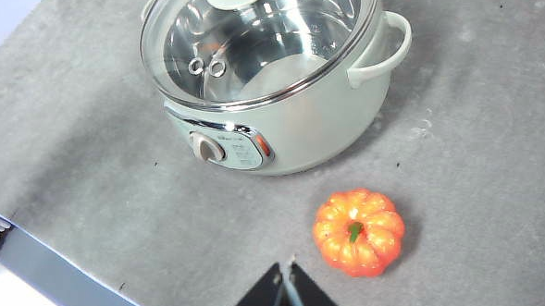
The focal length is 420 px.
Is the gripper's left side, from the camera's view, the side facing the pumpkin?
A) no
B) yes
=> A) no
If the gripper sweeps from the far right of the camera view to the far left, does it pass the pumpkin after or before passing its current position?
A) before
B) after
=> A) before
